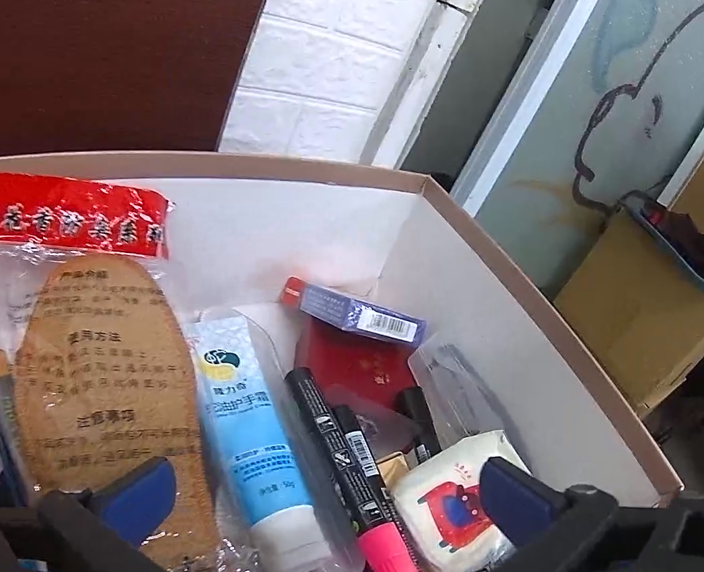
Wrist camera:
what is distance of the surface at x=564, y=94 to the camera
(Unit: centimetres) 64.6 cm.
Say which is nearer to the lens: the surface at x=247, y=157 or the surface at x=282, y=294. The surface at x=247, y=157.
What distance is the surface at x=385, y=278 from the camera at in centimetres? 39.0 cm.
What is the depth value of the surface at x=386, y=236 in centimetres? 36.8 cm.
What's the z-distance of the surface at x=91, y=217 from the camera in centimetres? 22.0 cm.
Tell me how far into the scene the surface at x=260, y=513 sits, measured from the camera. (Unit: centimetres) 17.8 cm.
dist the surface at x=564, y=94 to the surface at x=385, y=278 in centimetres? 47.2 cm.
